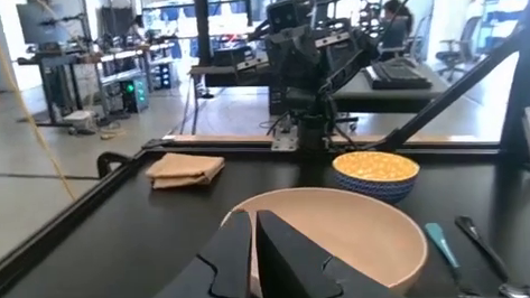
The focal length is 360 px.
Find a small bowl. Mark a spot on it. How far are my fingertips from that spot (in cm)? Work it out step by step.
Where the fingertips would meet: pixel (254, 229), depth ≈ 11.0 cm
Small bowl: pixel (366, 178), depth ≈ 54.7 cm
Forward = object depth - fingertip depth = 54.7 - 11.0 = 43.7 cm
Right of the fingertips ≈ 21.0 cm
Down from the fingertips ≈ 0.0 cm
Total distance = √(forward² + right² + down²) = √(43.7² + 21.0² + 0.0²) = 48.5 cm
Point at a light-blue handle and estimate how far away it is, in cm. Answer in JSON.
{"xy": [434, 229], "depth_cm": 46.8}
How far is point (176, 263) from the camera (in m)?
0.44
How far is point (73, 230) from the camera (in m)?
0.54
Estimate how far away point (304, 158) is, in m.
0.74
